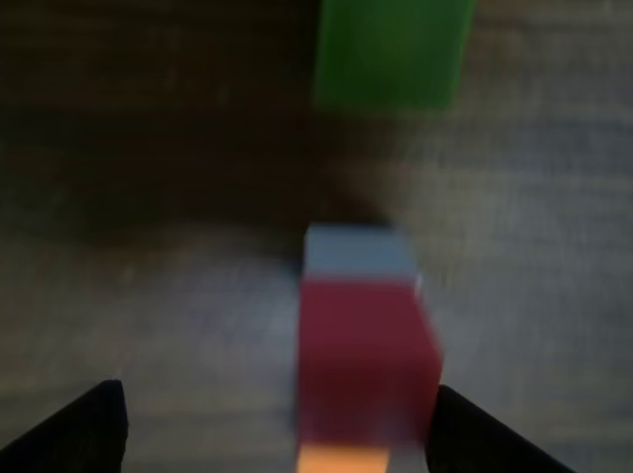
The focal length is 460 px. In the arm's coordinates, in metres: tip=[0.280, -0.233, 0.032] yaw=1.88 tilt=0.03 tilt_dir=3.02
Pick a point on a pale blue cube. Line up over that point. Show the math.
Pale blue cube: pixel (360, 252)
Spot straight below the gripper: (277, 301)
Offset right in the picture ≈ 0.021 m
Offset up in the picture ≈ 0.023 m
Picture right, in the arm's axes = (cos(yaw), sin(yaw)) = (cos(1.88), sin(1.88)) = (-0.304, 0.953)
Picture up, in the arm's axes = (-sin(yaw), cos(yaw)) = (-0.953, -0.304)
Move = offset right × picture right + offset up × picture up = 0.021 × (-0.304, 0.953) + 0.023 × (-0.953, -0.304) = (-0.028, 0.013) m
Target = tip + move = (0.280, -0.233) + (-0.028, 0.013) = (0.252, -0.220) m
Length of the move = √((-0.028)² + 0.013²) = 0.031 m
Lined up to begin with (within 0.02 m)? 0.031 ≥ 0.02, so no
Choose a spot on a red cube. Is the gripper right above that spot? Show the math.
Red cube: pixel (364, 362)
Spot straight below the gripper: (277, 301)
Offset right in the picture ≈ 0.017 m
Offset up in the picture ≈ 0.021 m, after correcting for the viewing angle (in raw pixels, the point is below the landing spot)
Picture right, in the arm's axes = (cos(yaw), sin(yaw)) = (cos(1.88), sin(1.88)) = (-0.304, 0.953)
Picture up, in the arm's axes = (-sin(yaw), cos(yaw)) = (-0.953, -0.304)
Move = offset right × picture right + offset up × picture up = 0.017 × (-0.304, 0.953) + 0.021 × (-0.953, -0.304) = (-0.025, 0.010) m
Target = tip + move = (0.280, -0.233) + (-0.025, 0.010) = (0.255, -0.223) m
Length of the move = √((-0.025)² + 0.010²) = 0.027 m
Lined up (within 0.02 m)? 0.027 ≥ 0.02, so no
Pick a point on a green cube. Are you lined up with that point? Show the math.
Green cube: pixel (394, 45)
Spot straight below the gripper: (277, 301)
Offset right in the picture ≈ 0.022 m
Offset up in the picture ≈ 0.070 m
Picture right, in the arm's axes = (cos(yaw), sin(yaw)) = (cos(1.88), sin(1.88)) = (-0.304, 0.953)
Picture up, in the arm's axes = (-sin(yaw), cos(yaw)) = (-0.953, -0.304)
Move = offset right × picture right + offset up × picture up = 0.022 × (-0.304, 0.953) + 0.070 × (-0.953, -0.304) = (-0.073, 0.000) m
Target = tip + move = (0.280, -0.233) + (-0.073, 0.000) = (0.207, -0.233) m
Length of the move = √((-0.073)² + 0.000²) = 0.073 m
Lined up (within 0.02 m)? 0.073 ≥ 0.02, so no
